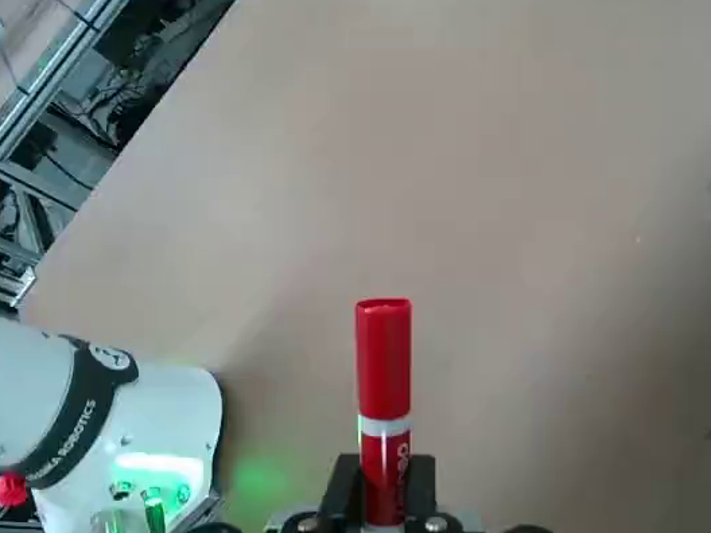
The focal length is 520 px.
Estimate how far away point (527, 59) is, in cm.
50.2
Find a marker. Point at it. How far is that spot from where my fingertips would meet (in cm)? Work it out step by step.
Where the fingertips would meet: pixel (388, 483), depth: about 15.6 cm
Marker: pixel (381, 316), depth: about 13.6 cm
Forward = object depth - fingertip depth = 13.6 - 15.6 = -2.0 cm
Right of the fingertips: about -0.1 cm
Down from the fingertips: about -5.0 cm
Distance = sqrt(forward^2 + right^2 + down^2) = sqrt((-2.0)^2 + (-0.1)^2 + (-5.0)^2) = 5.4 cm
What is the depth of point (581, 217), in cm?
40.3
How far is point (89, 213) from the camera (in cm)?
93.3
